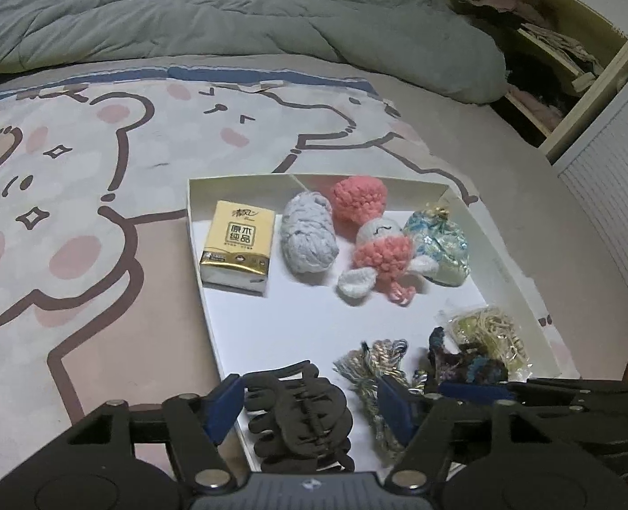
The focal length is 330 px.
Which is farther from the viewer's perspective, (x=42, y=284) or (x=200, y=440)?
(x=42, y=284)

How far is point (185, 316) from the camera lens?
0.236m

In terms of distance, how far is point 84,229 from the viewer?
0.810ft

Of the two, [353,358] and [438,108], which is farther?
[438,108]

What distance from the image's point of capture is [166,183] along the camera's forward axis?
1.027ft

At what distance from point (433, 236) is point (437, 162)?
8.07 inches

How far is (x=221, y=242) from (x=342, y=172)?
0.217m

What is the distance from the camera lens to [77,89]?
0.347m

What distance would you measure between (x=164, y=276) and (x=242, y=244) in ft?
0.228

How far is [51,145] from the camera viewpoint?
0.286 metres

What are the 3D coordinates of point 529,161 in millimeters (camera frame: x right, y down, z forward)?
(650, -311, 833)

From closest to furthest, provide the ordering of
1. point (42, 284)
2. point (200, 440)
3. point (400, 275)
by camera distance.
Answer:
point (200, 440)
point (42, 284)
point (400, 275)

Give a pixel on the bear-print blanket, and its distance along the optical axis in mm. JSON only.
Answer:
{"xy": [66, 201], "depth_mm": 256}

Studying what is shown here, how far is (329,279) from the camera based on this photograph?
0.301 m

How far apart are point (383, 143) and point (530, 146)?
2.587ft

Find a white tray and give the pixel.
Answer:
(205, 291)

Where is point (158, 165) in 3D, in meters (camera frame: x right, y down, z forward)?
(-0.166, -0.103, 0.324)

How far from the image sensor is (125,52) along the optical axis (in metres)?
0.480

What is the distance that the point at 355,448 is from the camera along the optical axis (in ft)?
0.677
